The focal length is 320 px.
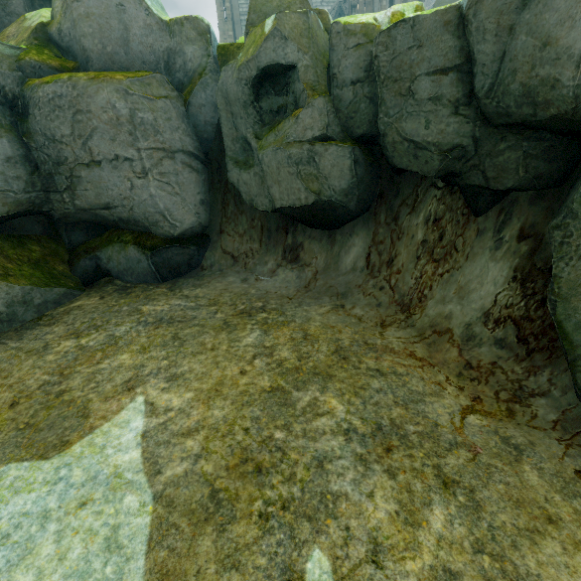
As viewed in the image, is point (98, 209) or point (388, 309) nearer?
point (388, 309)

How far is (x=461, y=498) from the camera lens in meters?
4.05

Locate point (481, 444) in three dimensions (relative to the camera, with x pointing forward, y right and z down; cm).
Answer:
(467, 277, 223)

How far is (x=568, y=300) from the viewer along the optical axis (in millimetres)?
4680

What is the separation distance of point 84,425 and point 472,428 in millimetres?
6251

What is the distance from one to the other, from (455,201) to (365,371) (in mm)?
4340

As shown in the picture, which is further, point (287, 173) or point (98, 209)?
point (98, 209)

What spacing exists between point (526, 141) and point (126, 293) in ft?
33.9

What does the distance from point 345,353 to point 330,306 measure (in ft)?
6.24

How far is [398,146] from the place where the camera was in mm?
6648

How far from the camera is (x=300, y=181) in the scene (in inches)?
308

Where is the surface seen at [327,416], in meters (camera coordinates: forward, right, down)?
(5.27, 0.61, 2.06)

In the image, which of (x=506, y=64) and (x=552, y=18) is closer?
(x=552, y=18)

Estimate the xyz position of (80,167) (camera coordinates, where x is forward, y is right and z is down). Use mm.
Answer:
(9300, -6178, -3645)

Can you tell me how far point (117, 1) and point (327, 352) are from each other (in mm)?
11089

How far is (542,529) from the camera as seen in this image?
12.1ft

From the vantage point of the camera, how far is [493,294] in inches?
246

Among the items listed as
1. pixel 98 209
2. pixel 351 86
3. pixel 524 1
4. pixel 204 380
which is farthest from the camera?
pixel 98 209

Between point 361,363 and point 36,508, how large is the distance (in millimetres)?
5385

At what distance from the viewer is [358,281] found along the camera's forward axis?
8.62 metres

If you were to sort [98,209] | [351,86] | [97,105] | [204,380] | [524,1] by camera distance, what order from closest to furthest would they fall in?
[524,1] < [204,380] < [351,86] < [97,105] < [98,209]

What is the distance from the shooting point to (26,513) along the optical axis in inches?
165

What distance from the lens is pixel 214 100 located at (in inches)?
402
